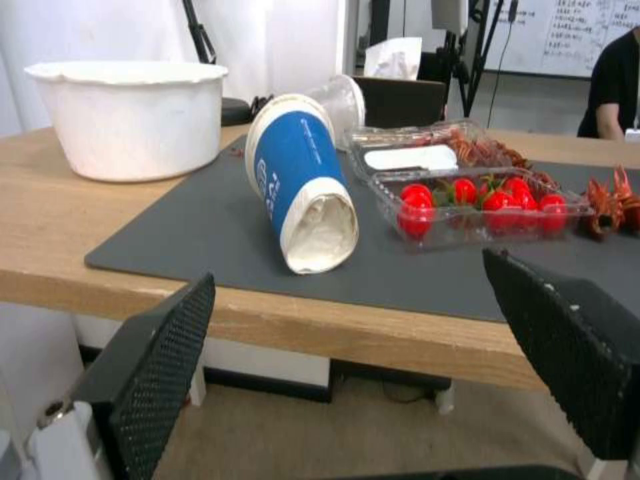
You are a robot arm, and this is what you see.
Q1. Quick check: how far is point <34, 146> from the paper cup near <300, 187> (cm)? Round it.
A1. Approx. 52 centimeters.

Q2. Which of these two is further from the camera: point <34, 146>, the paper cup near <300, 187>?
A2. Point <34, 146>.

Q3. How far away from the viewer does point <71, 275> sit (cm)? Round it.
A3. Approx. 25 centimeters.

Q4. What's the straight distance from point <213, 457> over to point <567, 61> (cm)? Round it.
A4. Approx. 263 centimeters.

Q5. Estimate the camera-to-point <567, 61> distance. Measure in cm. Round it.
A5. Approx. 208 centimeters.

